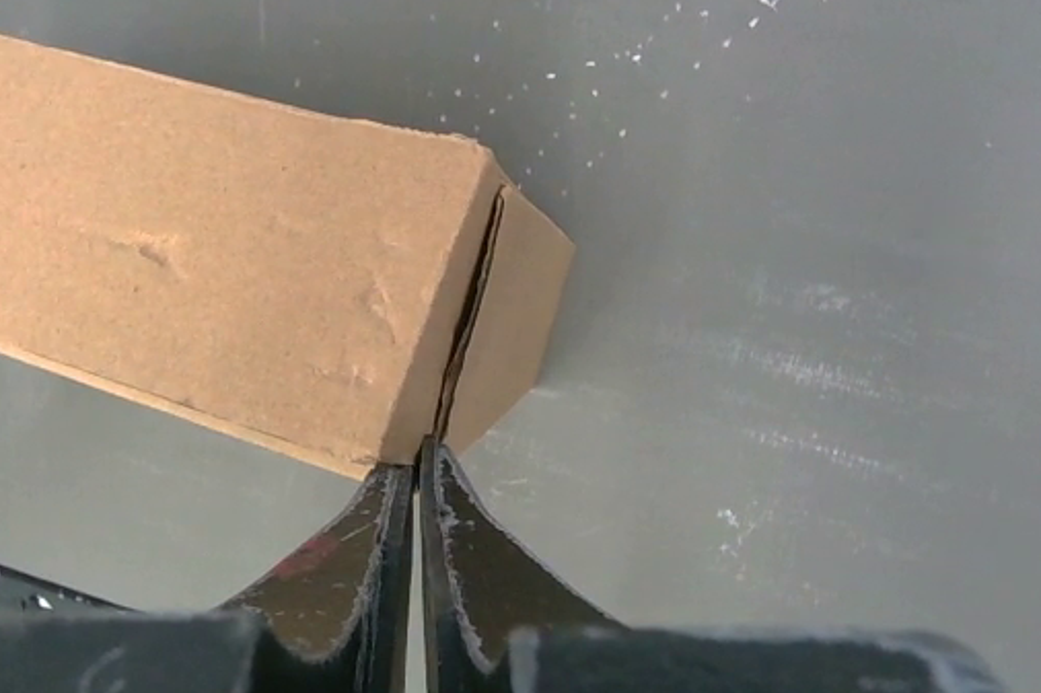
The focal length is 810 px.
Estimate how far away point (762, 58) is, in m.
0.299
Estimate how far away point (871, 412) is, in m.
0.298
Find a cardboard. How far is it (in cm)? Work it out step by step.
Position in the image: (317, 286)
Opposite edges: (114, 391), (184, 82)
Size in pixels = sqrt((184 - 114)^2 + (391 - 82)^2) = 317 px
Physical size: about 6.2 cm
Distance = focal length * physical size / size in pixels = 810 * 6.2 / 317 = 15.8 cm
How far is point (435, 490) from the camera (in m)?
0.120
